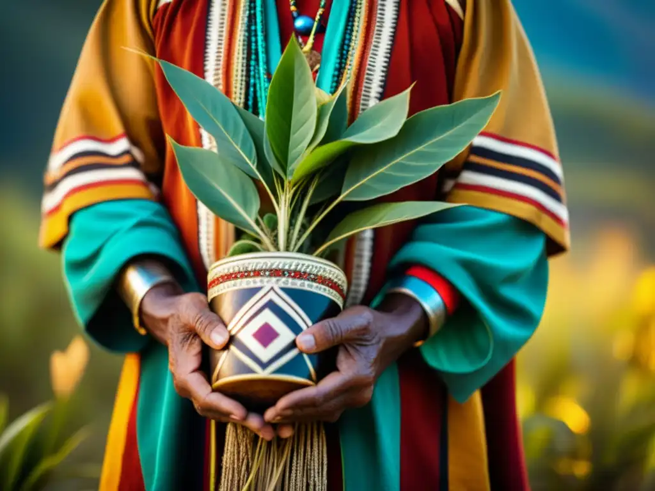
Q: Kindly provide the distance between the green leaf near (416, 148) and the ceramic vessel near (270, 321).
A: Just about 23.3cm.
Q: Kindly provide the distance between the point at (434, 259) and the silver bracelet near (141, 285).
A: Just about 30.1cm.
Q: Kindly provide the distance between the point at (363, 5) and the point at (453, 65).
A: Just about 12.0cm.
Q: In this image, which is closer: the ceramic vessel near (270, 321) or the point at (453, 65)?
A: The ceramic vessel near (270, 321).
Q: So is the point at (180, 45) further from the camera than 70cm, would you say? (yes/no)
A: Yes
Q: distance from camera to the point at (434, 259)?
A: Roughly 136.0cm.
